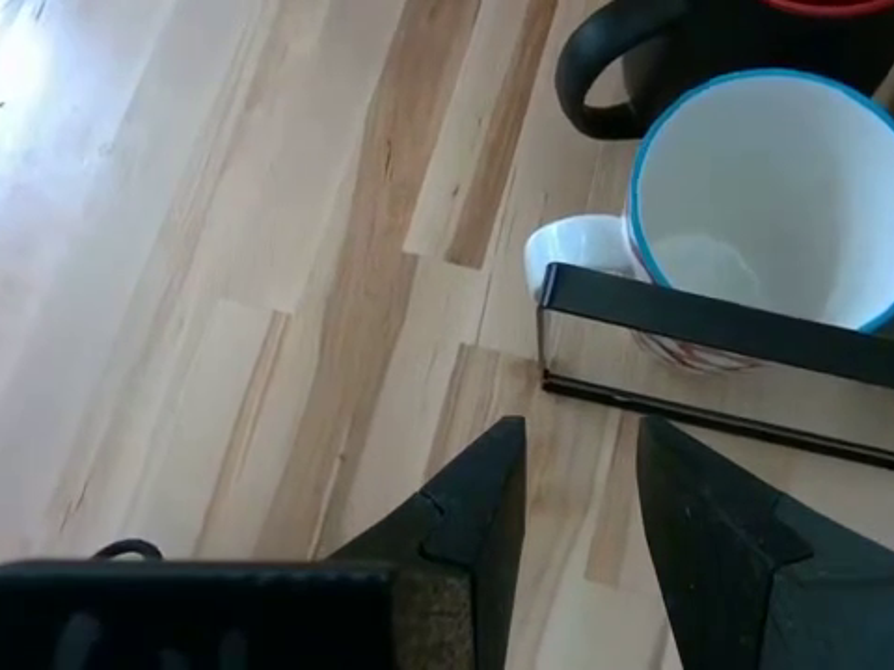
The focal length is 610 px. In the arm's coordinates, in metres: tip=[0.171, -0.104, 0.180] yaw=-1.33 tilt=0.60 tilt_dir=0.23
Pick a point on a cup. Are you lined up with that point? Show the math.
Cup: pixel (777, 220)
Where the gripper would land if it went straight down: (554, 478)
Gap right in the image ≈ 0.082 m
Gap up in the image ≈ 0.092 m
Image right, in the arm's axes = (cos(yaw), sin(yaw)) = (cos(-1.33), sin(-1.33)) = (0.238, -0.971)
Image up, in the arm's axes = (-sin(yaw), cos(yaw)) = (0.971, 0.238)
Move = gap right × image right + gap up × image up = 0.082 × (0.238, -0.971) + 0.092 × (0.971, 0.238) = (0.109, -0.058) m
Goal = tip + move = (0.171, -0.104) + (0.109, -0.058) = (0.280, -0.162) m
Length of the move = √(0.109² + (-0.058)²) = 0.123 m
Lined up (within 0.02 m)? 0.123 ≥ 0.02, so no
